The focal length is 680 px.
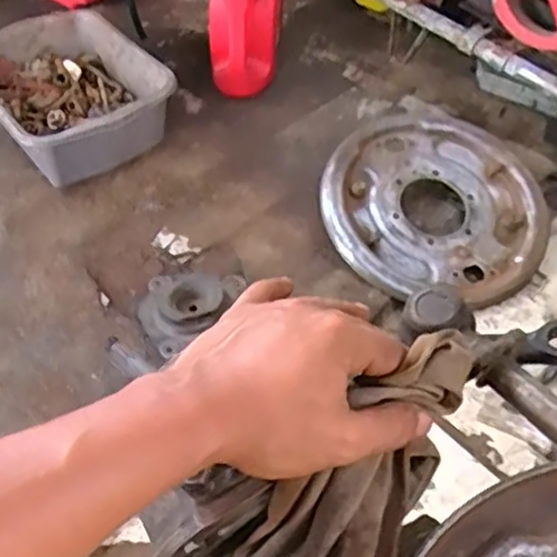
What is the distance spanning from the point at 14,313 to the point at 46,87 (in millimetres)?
403

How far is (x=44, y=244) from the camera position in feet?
3.17

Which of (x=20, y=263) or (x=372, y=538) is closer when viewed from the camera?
(x=372, y=538)

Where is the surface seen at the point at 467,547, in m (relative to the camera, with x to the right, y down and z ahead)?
(0.094, 0.139, 0.365)

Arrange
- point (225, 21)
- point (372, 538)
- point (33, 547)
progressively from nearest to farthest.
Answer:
point (33, 547) < point (372, 538) < point (225, 21)

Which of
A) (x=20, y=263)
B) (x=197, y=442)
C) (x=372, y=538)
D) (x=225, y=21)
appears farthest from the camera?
(x=225, y=21)

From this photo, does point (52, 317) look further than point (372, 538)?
Yes

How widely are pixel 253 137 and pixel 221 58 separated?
140 millimetres

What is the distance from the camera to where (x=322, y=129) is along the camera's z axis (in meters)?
1.12

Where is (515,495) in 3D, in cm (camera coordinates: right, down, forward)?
(12.1, 11.5, 38.0)

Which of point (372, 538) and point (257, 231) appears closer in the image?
point (372, 538)

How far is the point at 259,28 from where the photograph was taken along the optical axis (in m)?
1.08

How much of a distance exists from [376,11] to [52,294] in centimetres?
79.9

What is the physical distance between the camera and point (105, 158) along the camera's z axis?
3.326 feet

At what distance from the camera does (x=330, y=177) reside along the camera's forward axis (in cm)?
95.2

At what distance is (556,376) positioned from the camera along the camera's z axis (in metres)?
0.86

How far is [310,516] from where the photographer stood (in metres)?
0.35

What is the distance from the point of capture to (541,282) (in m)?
0.97

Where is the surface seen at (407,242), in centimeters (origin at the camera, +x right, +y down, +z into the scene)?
(16.3, -4.5, 95.0)

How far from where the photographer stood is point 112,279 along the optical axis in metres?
0.95

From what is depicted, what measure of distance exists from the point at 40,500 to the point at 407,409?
186 millimetres

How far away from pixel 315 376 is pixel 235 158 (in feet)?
2.63

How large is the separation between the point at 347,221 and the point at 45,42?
1.915ft
